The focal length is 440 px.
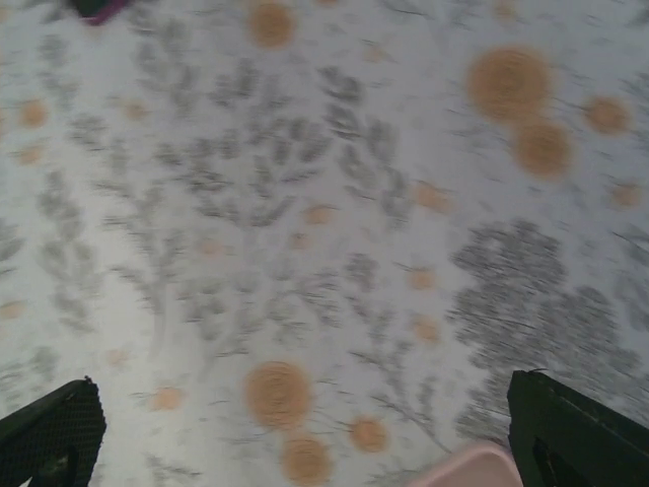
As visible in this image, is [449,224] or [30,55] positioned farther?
[30,55]

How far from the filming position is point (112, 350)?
0.256 m

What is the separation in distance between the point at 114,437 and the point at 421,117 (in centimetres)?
26.3

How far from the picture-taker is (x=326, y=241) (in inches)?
9.94

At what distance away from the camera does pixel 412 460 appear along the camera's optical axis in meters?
0.243

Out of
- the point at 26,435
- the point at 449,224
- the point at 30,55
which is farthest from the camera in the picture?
the point at 30,55

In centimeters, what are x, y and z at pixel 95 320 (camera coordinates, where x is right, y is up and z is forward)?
(-14.0, -4.7, 25.8)

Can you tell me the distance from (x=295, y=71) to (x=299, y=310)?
0.464ft

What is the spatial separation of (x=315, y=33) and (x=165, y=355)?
0.212 meters

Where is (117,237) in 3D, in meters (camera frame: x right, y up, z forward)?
(-0.128, 0.003, 0.260)

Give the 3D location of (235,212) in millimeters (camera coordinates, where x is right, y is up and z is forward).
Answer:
(-53, 18, 257)

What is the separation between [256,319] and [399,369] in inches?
3.39

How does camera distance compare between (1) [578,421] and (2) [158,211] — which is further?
(2) [158,211]

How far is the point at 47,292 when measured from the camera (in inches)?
10.26

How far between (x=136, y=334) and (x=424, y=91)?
22.2cm

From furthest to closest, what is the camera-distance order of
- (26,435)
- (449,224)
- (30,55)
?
(30,55), (449,224), (26,435)

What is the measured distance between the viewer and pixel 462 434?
0.242 m

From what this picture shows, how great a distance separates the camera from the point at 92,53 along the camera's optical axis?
267 mm

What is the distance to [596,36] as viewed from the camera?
9.88 inches

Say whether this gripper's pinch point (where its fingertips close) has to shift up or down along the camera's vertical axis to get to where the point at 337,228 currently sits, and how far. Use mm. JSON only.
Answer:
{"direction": "up", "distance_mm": 43}

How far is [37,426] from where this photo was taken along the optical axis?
0.231 feet

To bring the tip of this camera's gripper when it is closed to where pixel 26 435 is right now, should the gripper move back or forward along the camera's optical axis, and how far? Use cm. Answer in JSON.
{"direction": "back", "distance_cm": 2.7}

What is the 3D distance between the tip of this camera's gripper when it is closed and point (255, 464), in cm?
18.2

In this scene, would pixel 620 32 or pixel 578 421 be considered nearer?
pixel 578 421

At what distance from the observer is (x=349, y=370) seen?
9.76 inches

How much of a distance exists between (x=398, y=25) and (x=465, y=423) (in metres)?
0.229

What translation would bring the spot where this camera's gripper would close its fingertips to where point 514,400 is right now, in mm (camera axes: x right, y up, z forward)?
(44, 2, -1)
